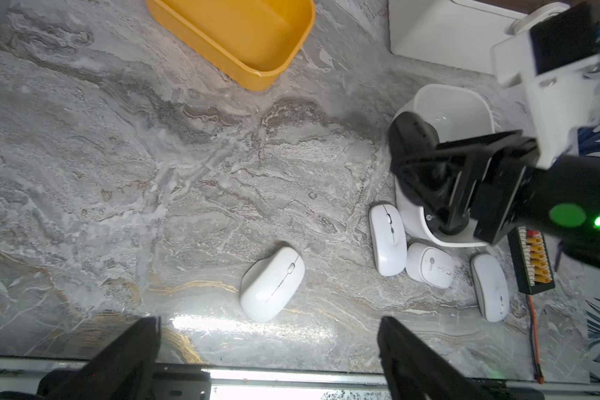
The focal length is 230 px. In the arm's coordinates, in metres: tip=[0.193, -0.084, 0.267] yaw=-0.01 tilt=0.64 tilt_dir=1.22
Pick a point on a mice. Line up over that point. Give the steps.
Mice: pixel (272, 280)
Spot straight below the gripper: (227, 261)
Offset right in the image ≈ 0.060 m
Offset up in the image ≈ -0.022 m
Image right, in the arm's axes = (cos(yaw), sin(yaw)) = (cos(-0.01), sin(-0.01)) = (1.000, -0.010)
Image up, in the arm's axes = (-sin(yaw), cos(yaw)) = (0.010, 1.000)
Move = offset right × image right + offset up × image up = 0.060 × (1.000, -0.010) + (-0.022) × (0.010, 1.000) = (0.060, -0.023) m
New position = tip + move = (0.193, -0.084) + (0.060, -0.023) = (0.253, -0.107) m
Distance to move = √(0.060² + (-0.023)²) = 0.064 m
Lined up before the move (within 0.02 m)? 0.064 ≥ 0.02, so no
